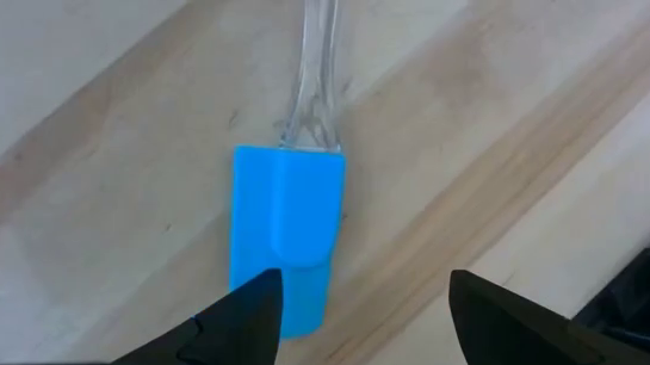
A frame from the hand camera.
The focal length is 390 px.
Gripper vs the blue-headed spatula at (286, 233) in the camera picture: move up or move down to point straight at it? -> up
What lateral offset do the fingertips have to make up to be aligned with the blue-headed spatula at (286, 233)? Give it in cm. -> 2.3 cm left
